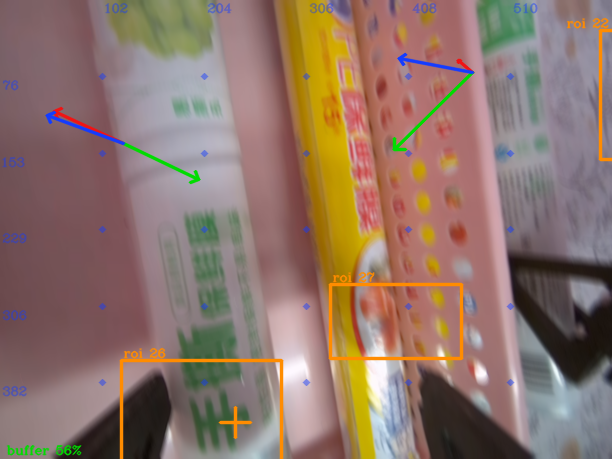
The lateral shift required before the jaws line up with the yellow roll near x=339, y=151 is 0.8 inches to the right.
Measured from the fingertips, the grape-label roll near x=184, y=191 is 2.9 inches away.
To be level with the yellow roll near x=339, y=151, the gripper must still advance 2.7 inches.
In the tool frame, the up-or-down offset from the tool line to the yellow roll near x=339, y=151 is 2.4 inches up.
